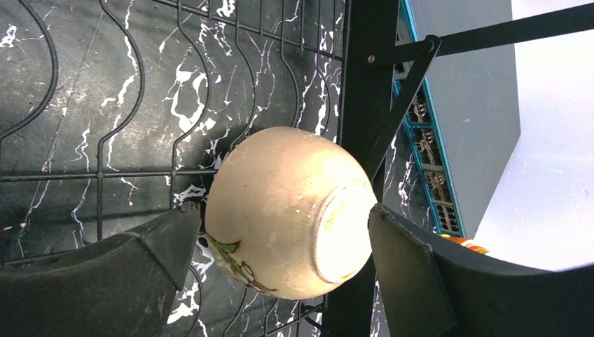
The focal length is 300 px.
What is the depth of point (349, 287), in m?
0.260
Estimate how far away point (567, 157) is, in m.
0.524
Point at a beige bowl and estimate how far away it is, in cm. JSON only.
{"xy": [291, 198], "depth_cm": 15.1}
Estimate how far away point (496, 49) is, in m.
0.438
